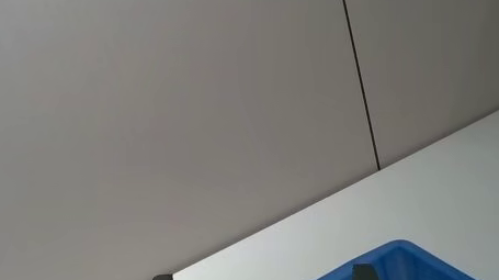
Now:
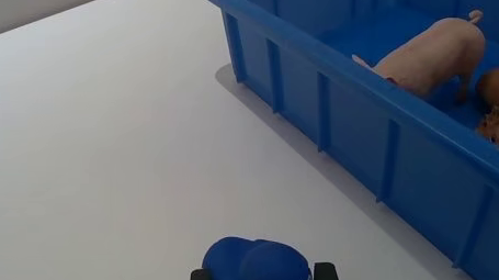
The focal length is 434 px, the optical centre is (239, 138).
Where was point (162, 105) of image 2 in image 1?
out of view
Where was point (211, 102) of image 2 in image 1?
out of view
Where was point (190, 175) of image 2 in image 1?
out of view
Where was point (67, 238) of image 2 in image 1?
out of view
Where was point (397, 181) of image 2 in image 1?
out of view
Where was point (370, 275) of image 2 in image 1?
out of view
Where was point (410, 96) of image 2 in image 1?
out of view
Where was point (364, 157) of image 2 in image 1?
out of view
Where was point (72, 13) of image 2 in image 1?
out of view
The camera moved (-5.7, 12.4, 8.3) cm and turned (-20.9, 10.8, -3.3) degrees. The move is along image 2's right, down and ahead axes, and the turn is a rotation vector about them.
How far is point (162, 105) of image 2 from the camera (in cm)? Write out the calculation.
Match in image 1: out of view, so can't triangulate
Depth by eye ≈ 31.4 cm
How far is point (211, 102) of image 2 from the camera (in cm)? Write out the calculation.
Match in image 1: out of view, so can't triangulate
Depth by eye ≈ 30.9 cm
